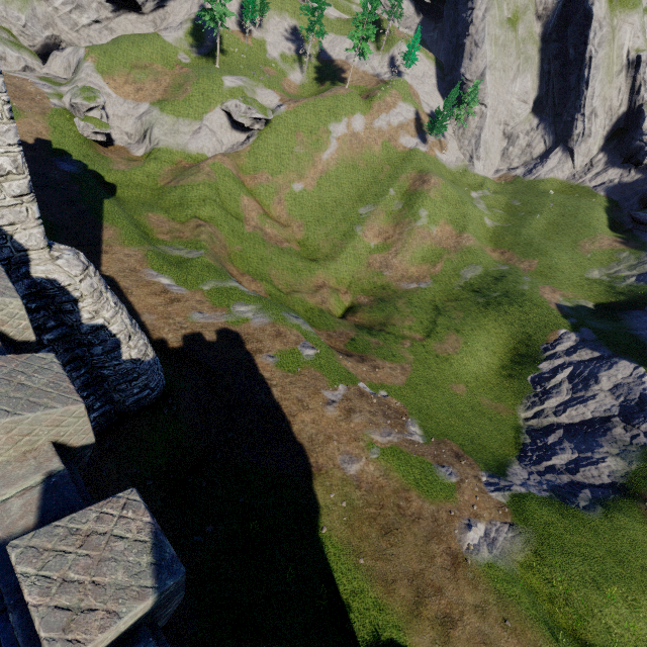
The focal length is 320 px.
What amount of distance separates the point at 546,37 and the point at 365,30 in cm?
3804

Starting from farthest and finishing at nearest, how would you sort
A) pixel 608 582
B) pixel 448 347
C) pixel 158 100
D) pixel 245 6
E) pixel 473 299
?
pixel 245 6 > pixel 158 100 > pixel 473 299 > pixel 448 347 > pixel 608 582

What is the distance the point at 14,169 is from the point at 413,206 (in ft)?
167

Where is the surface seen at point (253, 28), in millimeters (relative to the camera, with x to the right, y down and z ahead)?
(-13031, -54656, 60000)

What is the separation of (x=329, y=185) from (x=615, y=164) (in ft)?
173

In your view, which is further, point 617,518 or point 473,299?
point 473,299

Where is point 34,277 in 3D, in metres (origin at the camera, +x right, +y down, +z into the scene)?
(-9.79, -1.56, 10.97)

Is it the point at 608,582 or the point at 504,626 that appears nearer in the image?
the point at 504,626

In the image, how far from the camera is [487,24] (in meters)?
59.8

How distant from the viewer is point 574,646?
50.8 ft

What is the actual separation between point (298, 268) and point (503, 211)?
137 feet

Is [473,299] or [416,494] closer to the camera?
[416,494]

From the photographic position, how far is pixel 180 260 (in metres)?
31.7

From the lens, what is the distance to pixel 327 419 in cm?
2200

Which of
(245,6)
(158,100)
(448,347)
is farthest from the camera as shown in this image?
(245,6)

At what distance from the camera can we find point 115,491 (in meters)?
14.7

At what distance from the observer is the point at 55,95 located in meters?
43.2

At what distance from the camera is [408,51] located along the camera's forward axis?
60500 mm

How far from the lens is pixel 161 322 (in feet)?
79.8

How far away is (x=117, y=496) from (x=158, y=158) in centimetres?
5148

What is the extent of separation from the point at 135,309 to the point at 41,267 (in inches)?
566

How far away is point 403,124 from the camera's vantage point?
60.5 meters

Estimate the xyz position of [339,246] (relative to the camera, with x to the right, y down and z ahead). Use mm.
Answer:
(2337, -11535, 48250)
